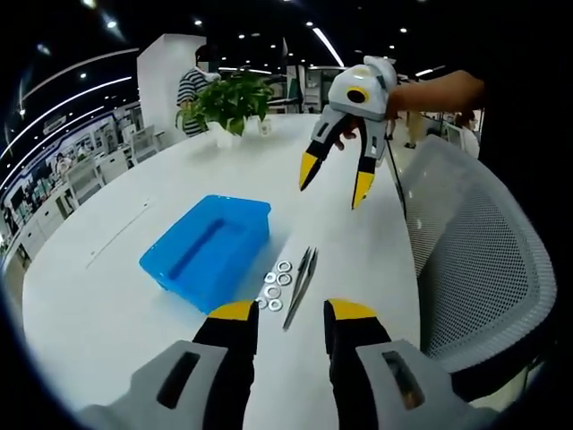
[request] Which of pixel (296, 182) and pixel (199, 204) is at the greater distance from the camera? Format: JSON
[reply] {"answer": "pixel (296, 182)"}
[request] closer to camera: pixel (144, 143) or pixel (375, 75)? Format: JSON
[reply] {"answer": "pixel (375, 75)"}
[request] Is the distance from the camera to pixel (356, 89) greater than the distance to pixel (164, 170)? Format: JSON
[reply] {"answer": false}
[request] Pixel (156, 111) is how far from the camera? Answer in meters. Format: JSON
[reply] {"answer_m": 2.233}
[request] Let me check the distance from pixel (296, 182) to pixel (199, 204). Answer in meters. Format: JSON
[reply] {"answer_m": 0.235}
